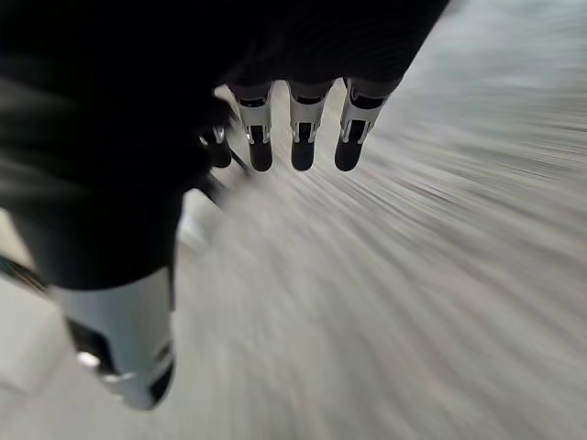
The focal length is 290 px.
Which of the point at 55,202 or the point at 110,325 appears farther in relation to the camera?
the point at 110,325

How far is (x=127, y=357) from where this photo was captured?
10.9 cm

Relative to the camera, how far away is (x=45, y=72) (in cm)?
4.5

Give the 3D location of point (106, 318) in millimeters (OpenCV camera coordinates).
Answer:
(-63, 31, 107)

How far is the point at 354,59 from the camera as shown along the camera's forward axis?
70mm

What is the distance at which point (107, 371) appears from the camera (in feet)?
0.356

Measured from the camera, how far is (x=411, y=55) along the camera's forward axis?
73mm

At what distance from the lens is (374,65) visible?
0.237 feet

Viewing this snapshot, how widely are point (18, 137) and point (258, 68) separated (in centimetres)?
4.9

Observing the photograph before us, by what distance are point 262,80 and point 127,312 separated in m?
0.078

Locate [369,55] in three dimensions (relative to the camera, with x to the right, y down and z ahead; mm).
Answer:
(22, -42, 69)

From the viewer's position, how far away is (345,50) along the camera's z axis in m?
0.068

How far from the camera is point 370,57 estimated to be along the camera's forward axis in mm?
70

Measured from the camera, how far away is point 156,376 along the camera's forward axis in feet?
0.297

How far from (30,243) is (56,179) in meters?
0.026

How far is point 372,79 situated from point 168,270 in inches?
3.04

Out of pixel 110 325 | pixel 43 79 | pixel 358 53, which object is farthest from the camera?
pixel 110 325

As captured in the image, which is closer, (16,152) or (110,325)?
(16,152)

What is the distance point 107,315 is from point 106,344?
12 mm

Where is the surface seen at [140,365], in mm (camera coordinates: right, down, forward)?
(-50, 49, 107)

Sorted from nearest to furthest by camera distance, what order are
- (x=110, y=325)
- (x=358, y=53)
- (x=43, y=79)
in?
(x=43, y=79) → (x=358, y=53) → (x=110, y=325)

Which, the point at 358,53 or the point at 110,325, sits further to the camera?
the point at 110,325
